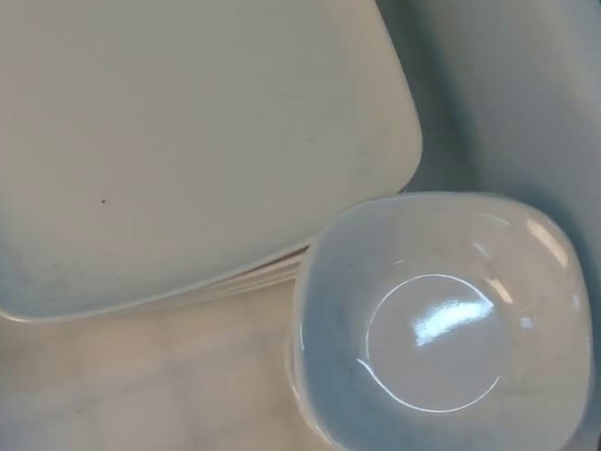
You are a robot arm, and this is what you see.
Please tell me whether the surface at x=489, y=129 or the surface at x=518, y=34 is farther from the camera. The surface at x=489, y=129.
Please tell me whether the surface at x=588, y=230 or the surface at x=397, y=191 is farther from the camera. The surface at x=397, y=191.
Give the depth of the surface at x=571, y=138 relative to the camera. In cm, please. 35.6 centimetres.
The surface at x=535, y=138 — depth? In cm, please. 39.3 centimetres.
